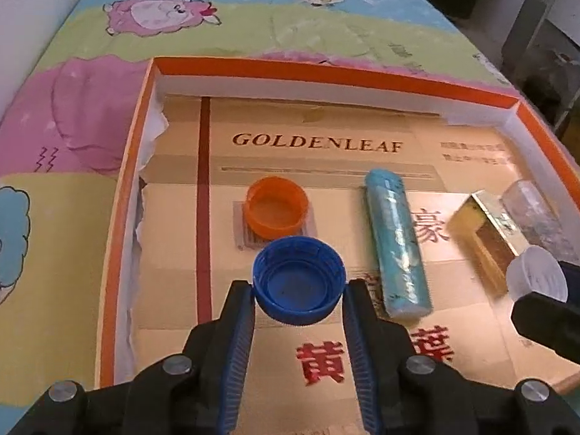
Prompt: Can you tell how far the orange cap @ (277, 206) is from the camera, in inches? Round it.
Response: Approx. 7 in.

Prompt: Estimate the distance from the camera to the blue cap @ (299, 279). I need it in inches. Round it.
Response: Approx. 5 in.

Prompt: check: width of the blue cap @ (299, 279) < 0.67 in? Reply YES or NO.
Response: NO.

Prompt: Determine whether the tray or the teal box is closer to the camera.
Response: The teal box.

